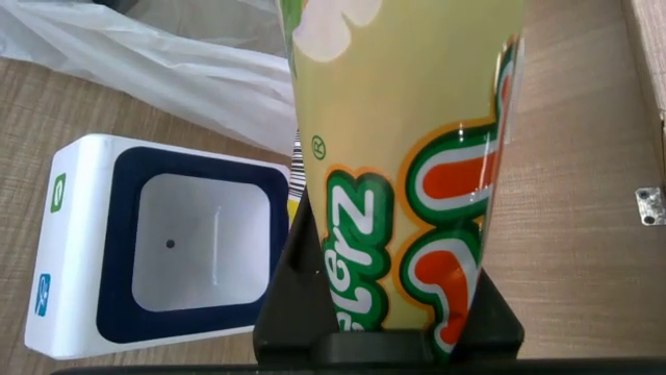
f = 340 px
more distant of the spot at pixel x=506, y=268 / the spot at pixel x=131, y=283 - the spot at pixel x=506, y=268
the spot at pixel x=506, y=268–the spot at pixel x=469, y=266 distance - 0.301 m
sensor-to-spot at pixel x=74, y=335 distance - 0.141 m
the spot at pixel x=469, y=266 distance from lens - 0.062 m
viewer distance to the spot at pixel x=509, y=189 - 0.334 m
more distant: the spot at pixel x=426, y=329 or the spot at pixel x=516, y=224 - the spot at pixel x=516, y=224
